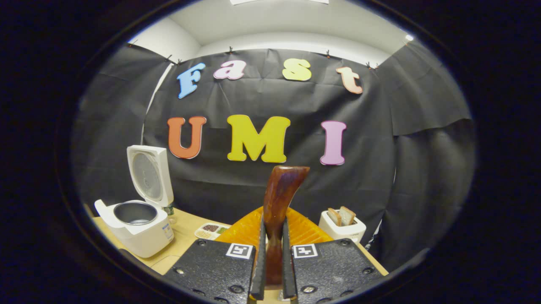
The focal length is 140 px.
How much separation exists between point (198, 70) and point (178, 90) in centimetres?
25.6

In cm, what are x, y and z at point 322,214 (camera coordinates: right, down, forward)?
(20.5, 27.5, 47.1)

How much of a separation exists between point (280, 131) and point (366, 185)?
2.265ft

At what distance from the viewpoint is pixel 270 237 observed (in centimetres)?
9.9

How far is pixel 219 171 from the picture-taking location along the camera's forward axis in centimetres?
80.3

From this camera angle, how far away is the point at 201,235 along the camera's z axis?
41.6 cm

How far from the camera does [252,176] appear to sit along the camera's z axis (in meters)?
0.810

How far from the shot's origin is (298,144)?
2.579 feet

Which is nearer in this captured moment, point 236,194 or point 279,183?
point 279,183

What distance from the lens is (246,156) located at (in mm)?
807

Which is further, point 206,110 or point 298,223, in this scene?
point 206,110

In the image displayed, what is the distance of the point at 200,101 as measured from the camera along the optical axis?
2.528 feet

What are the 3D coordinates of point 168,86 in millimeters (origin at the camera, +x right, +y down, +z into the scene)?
(-917, -682, 776)

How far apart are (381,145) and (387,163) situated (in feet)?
0.491

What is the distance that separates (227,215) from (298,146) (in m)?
0.702

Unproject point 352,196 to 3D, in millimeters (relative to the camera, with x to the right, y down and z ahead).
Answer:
(513, 308, 718)

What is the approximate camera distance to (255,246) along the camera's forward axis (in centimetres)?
6.7

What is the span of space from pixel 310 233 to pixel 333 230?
36.7cm

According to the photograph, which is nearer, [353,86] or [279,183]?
[279,183]

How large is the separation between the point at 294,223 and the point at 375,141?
3.059ft

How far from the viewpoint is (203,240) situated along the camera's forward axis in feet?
0.207
